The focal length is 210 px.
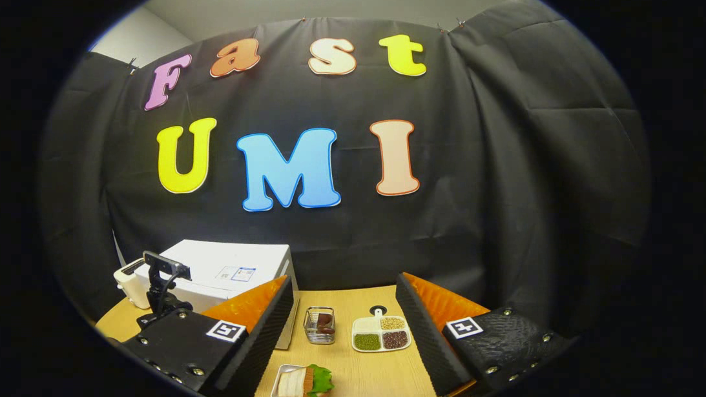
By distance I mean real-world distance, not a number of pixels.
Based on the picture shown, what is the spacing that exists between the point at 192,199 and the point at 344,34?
992 millimetres

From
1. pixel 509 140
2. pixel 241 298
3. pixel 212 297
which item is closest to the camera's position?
pixel 241 298

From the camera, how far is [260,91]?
0.605m

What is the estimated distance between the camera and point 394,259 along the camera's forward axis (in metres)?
0.754

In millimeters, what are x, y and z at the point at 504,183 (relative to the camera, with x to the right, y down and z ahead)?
(534, -53, 589)

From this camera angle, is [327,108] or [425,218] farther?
[425,218]

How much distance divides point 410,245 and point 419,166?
339 mm

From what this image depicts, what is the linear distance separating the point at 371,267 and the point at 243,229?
498 millimetres

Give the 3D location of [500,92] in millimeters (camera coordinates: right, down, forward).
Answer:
(555, -433, 525)

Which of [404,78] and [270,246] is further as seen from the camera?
[404,78]

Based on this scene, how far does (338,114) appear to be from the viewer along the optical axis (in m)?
0.670

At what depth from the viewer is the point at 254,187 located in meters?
0.657

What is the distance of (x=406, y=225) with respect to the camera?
747 mm

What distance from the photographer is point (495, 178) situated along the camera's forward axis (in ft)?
2.041

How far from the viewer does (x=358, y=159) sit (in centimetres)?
70.1

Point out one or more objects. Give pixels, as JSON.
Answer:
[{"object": "wooden table", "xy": [374, 381]}, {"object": "sandwich", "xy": [303, 384]}]

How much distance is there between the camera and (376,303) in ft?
1.950

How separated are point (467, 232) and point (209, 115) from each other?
43.77 inches
